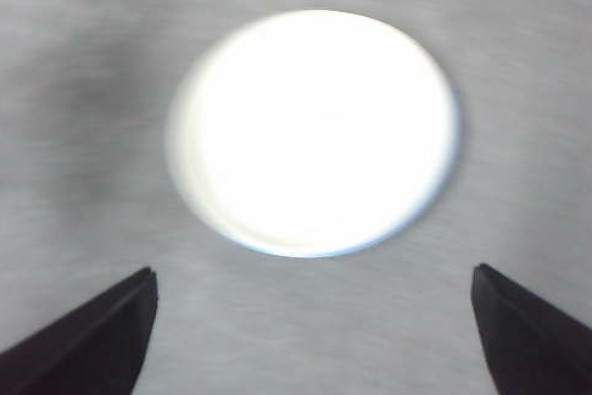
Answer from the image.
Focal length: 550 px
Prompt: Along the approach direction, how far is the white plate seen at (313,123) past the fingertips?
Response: 0.313 m

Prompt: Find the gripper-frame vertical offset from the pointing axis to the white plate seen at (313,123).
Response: 0.065 m down

